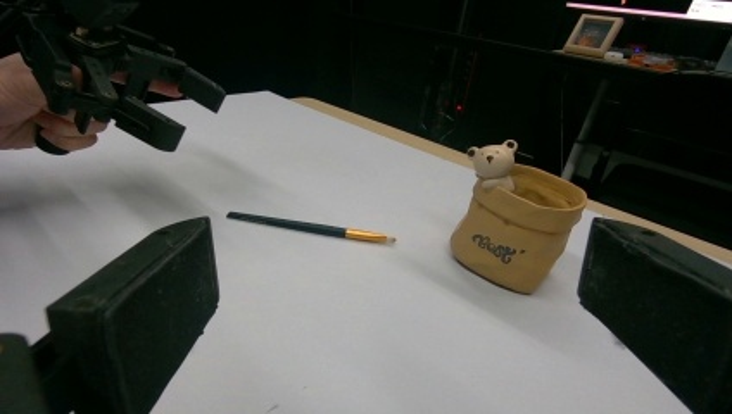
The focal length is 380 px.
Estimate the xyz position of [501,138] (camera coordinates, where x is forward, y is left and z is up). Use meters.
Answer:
(2.070, -0.753, 0.374)

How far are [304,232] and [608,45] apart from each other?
122.5 centimetres

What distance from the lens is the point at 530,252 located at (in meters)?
0.266

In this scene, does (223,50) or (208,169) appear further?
(223,50)

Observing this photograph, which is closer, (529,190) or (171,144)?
(171,144)

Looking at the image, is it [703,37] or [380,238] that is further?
[703,37]

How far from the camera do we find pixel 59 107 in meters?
0.225

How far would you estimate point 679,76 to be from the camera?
2.610 ft

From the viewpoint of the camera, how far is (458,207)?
0.395m

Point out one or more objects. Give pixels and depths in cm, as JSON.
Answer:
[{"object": "pouch-shaped holder", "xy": [518, 226], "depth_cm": 26.1}]

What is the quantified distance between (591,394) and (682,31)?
160.3 centimetres

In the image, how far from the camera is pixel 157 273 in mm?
63

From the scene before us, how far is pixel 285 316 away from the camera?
243 millimetres

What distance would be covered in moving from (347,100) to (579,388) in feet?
5.424

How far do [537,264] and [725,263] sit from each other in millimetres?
253

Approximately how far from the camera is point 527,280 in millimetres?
277

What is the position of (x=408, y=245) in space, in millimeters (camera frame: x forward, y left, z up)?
(327, -37, -34)

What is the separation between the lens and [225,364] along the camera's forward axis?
0.208m
